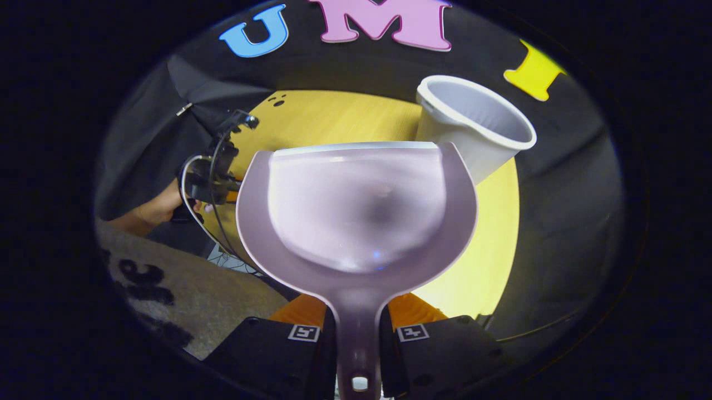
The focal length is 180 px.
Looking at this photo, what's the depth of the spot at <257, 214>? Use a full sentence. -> In camera coordinates, the spot at <257, 214> has a depth of 145 mm.
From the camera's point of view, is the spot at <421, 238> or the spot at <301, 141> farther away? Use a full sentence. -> For the spot at <301, 141> versus the spot at <421, 238>, the deeper object is the spot at <301, 141>.
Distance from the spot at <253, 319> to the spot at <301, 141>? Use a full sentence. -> From the spot at <301, 141> to the spot at <253, 319> it is 539 mm.
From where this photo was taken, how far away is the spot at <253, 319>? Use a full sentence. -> From the lens, the spot at <253, 319> is about 62 mm away.
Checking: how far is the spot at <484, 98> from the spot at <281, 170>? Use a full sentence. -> The spot at <484, 98> and the spot at <281, 170> are 411 mm apart.
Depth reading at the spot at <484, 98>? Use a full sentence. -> The photo places the spot at <484, 98> at a depth of 234 mm.
